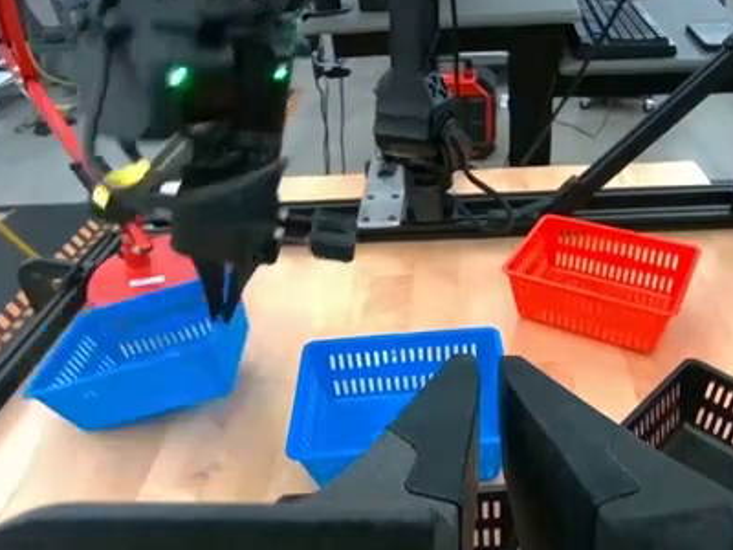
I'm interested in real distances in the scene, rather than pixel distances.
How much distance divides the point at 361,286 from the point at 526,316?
0.573ft

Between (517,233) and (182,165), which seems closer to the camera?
(182,165)

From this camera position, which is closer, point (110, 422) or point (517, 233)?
point (110, 422)

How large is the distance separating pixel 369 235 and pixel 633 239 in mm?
287

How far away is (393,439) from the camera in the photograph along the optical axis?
0.072 metres

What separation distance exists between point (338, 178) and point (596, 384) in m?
0.469

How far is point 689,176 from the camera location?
72.4 centimetres

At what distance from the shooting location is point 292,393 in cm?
50.8

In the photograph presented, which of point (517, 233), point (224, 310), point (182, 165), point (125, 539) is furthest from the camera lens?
point (517, 233)

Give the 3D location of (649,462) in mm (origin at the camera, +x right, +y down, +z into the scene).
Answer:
(31, 21, 62)

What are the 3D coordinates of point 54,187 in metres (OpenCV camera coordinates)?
(-1.461, -0.409, 2.973)

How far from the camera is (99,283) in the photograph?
0.638 metres

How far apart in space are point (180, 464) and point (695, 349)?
43.1 cm

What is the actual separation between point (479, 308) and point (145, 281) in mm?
337

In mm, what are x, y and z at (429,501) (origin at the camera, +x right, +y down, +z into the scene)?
(6, 22, 57)

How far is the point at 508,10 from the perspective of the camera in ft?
3.044

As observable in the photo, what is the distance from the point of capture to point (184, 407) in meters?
0.511

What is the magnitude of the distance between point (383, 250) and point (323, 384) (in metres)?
0.234

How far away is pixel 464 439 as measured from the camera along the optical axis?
7.2 cm

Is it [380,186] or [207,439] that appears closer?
[207,439]

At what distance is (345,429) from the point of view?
1.519ft

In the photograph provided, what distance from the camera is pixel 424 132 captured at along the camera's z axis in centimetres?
59.1

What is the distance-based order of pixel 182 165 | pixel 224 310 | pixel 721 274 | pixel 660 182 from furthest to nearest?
pixel 660 182, pixel 721 274, pixel 224 310, pixel 182 165
